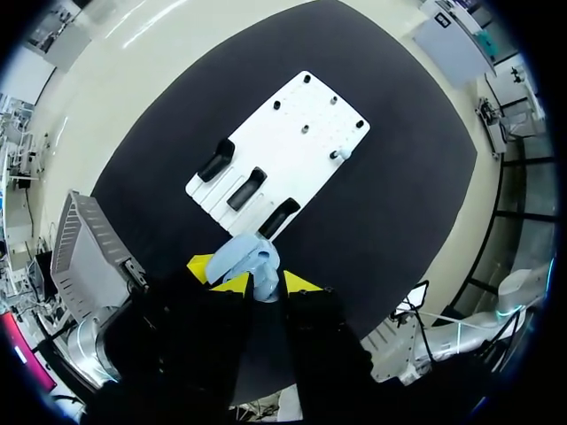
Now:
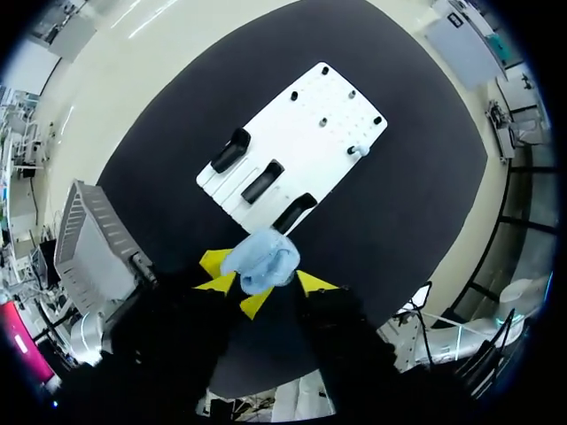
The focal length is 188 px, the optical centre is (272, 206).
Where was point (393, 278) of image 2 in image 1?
[384, 279]
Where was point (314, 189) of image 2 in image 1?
[296, 194]
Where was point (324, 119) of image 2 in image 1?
[306, 126]
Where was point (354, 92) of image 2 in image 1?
[336, 98]
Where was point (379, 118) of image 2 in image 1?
[361, 121]
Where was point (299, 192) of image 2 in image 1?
[283, 198]
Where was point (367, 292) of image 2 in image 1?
[358, 294]
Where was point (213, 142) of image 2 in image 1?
[199, 154]
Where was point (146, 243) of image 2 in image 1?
[138, 251]
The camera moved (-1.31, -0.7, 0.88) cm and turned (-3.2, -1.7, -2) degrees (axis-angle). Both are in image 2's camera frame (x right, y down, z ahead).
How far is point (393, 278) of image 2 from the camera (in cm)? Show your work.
Same point in image 1: (384, 279)
Lens distortion: too large to triangulate
Estimated depth ~ 28.3 cm
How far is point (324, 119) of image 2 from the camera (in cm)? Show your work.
Same point in image 1: (306, 126)
Lens distortion: too large to triangulate
Estimated depth ~ 25.2 cm
